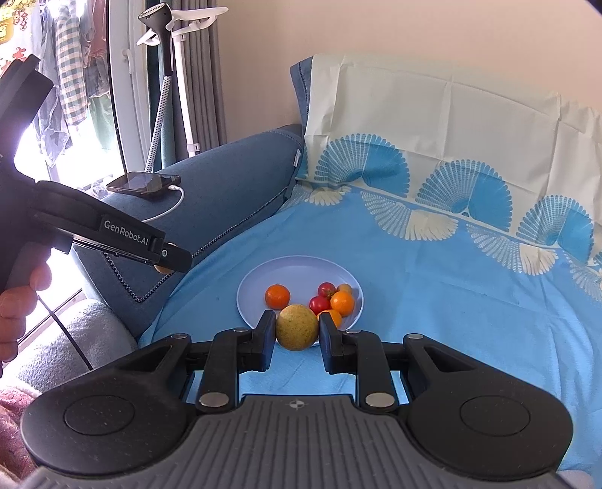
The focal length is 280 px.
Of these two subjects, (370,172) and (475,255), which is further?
(370,172)

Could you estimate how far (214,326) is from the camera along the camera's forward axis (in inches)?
15.73

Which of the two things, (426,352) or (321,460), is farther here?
(426,352)

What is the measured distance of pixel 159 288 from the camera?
416 mm

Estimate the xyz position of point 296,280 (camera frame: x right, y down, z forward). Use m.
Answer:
(-0.003, 0.047, 0.475)

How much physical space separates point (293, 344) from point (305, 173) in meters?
0.681

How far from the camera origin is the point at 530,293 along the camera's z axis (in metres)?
0.421

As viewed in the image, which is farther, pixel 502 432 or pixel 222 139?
pixel 222 139

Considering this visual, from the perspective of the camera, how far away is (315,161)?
0.735 meters

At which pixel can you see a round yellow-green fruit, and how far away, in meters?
[297,327], 0.130 meters

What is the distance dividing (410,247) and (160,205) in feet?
1.590

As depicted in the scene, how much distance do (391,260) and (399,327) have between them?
6.47 inches

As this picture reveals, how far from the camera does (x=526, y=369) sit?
294mm

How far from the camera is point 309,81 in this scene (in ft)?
2.342

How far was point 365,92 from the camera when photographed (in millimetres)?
635

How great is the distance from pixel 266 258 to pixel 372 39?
2.327 ft

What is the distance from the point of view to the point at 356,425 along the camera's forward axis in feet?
0.161

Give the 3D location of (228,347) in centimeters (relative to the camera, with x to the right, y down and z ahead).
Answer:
(-2.3, 3.1, 8.6)
